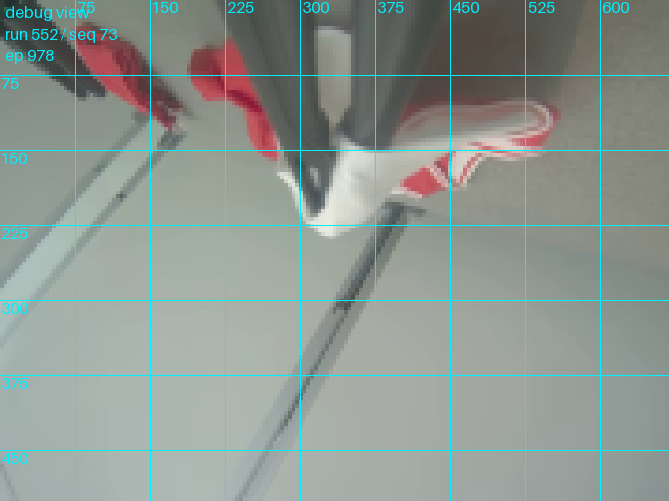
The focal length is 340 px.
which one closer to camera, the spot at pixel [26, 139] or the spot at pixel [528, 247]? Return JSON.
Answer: {"estimate": "spot at pixel [528, 247]"}
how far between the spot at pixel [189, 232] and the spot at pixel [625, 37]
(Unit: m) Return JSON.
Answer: {"estimate_m": 1.031}
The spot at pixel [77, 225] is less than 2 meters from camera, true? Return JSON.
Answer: {"estimate": true}
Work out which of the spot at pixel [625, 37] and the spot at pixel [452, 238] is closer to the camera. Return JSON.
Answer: {"estimate": "spot at pixel [625, 37]"}
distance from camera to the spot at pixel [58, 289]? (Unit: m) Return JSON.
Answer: {"estimate_m": 1.105}
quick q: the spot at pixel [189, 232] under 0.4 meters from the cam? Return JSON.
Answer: {"estimate": false}
